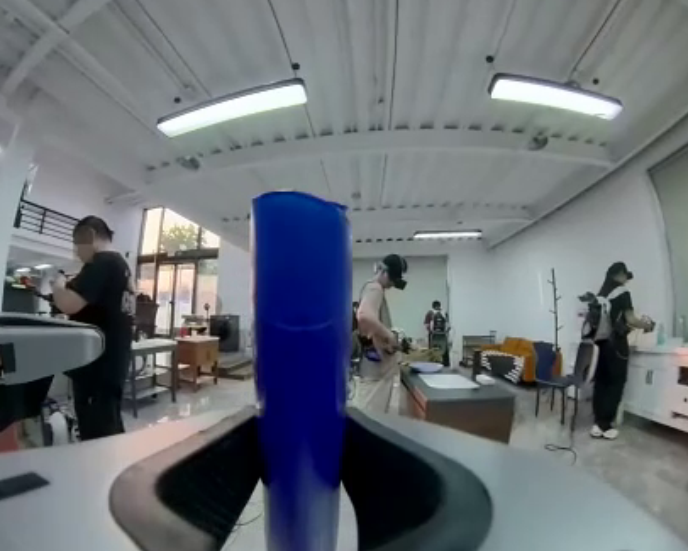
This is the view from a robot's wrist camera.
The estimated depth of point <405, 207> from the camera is 161.0 inches.
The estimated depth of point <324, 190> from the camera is 137.0 inches.
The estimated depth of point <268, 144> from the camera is 92.2 inches.
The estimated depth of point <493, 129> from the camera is 86.2 inches.
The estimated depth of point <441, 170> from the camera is 117.9 inches.
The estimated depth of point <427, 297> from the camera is 199.7 inches.
